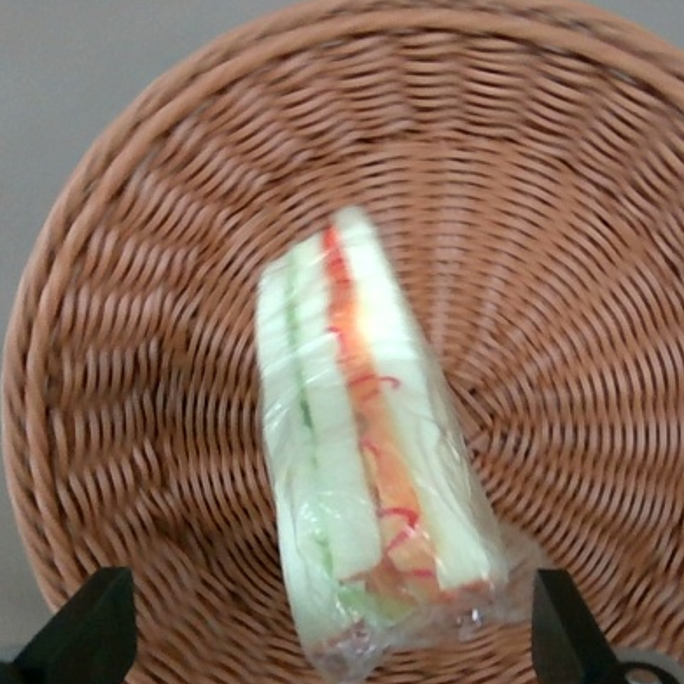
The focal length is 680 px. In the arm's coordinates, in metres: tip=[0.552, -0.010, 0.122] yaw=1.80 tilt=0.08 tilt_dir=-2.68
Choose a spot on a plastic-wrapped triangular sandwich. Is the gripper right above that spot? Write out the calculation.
Plastic-wrapped triangular sandwich: pixel (357, 457)
Where the gripper would land: (339, 579)
Gap right in the picture ≈ 0.004 m
Gap up in the picture ≈ 0.027 m
Picture right, in the arm's axes = (cos(yaw), sin(yaw)) = (cos(1.80), sin(1.80)) = (-0.227, 0.974)
Picture up, in the arm's axes = (-sin(yaw), cos(yaw)) = (-0.974, -0.227)
Move = gap right * picture right + gap up * picture up = 0.004 * (-0.227, 0.974) + 0.027 * (-0.974, -0.227) = (-0.027, -0.002) m
Goal = tip + move = (0.552, -0.010) + (-0.027, -0.002) = (0.525, -0.012) m
Distance to move = sqrt((-0.027)^2 + (-0.002)^2) = 0.027 m
Lined up (within 0.02 m)? 0.027 >= 0.02, so no
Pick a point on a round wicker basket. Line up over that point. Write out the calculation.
Round wicker basket: pixel (665, 284)
Where the gripper would land: (339, 579)
Gap right in the picture ≈ 0.117 m
Gap up in the picture ≈ 0.072 m
Picture right, in the arm's axes = (cos(yaw), sin(yaw)) = (cos(1.80), sin(1.80)) = (-0.227, 0.974)
Picture up, in the arm's axes = (-sin(yaw), cos(yaw)) = (-0.974, -0.227)
Move = gap right * picture right + gap up * picture up = 0.117 * (-0.227, 0.974) + 0.072 * (-0.974, -0.227) = (-0.097, 0.098) m
Goal = tip + move = (0.552, -0.010) + (-0.097, 0.098) = (0.455, 0.088) m
Distance to move = sqrt((-0.097)^2 + 0.098^2) = 0.138 m
Lined up to begin with (within 0.02 m)? 0.138 >= 0.02, so no
